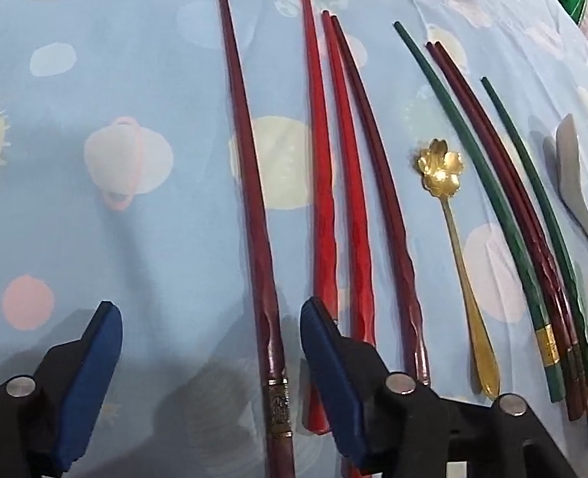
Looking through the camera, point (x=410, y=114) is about 20.0cm away.
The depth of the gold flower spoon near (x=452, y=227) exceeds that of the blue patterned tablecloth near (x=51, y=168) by 4.7cm.
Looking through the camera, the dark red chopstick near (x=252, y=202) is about 14.9cm away.
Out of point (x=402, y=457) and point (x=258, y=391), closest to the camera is point (x=402, y=457).
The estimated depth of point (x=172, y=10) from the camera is 18.1cm.
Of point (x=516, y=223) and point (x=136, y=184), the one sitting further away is point (x=516, y=223).
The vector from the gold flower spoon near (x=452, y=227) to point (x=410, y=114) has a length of 6.4cm.
